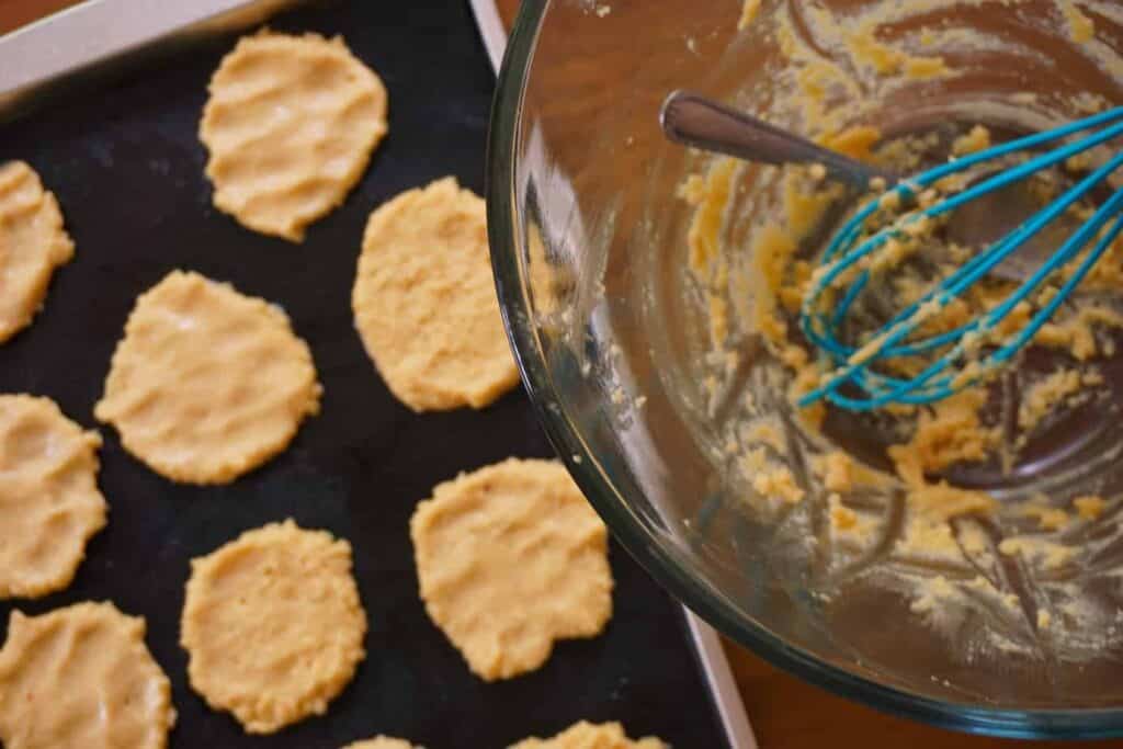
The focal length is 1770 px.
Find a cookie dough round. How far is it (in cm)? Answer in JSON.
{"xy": [432, 301], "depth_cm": 50.4}
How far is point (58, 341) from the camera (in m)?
0.51
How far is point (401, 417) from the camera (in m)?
0.49
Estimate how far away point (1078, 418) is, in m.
0.45
